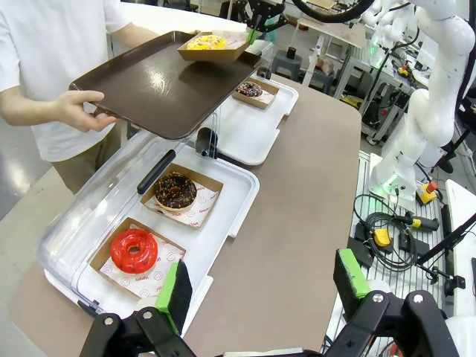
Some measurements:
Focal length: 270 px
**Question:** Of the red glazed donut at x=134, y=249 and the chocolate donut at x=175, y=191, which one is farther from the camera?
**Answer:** The chocolate donut.

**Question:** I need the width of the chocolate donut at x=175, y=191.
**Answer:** ~0.091 meters.

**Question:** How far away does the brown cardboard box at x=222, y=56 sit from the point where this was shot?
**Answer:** ~0.535 meters.

